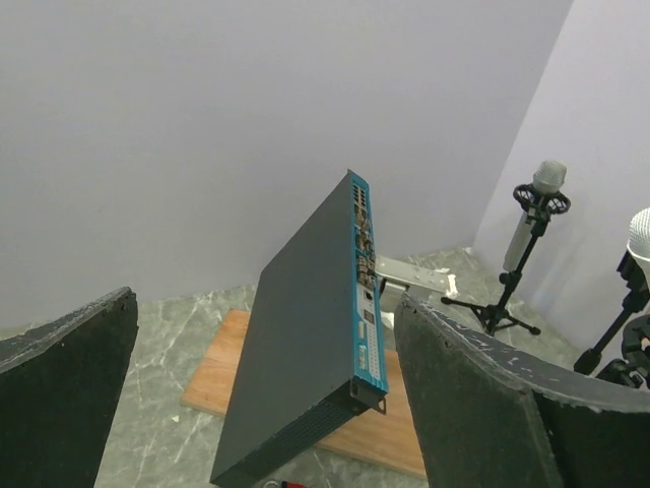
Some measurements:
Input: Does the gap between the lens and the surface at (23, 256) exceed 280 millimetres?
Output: Yes.
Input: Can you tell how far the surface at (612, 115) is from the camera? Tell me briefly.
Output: It's about 846 millimetres away.
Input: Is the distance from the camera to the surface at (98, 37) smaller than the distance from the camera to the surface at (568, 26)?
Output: Yes.
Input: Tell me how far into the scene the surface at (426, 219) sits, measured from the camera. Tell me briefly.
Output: It's roughly 1060 millimetres from the lens.
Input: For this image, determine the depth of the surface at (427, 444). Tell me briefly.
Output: The depth is 119 millimetres.
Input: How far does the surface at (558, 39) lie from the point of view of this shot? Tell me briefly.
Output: Around 916 millimetres.
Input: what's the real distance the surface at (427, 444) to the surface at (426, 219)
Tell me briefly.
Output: Around 970 millimetres.
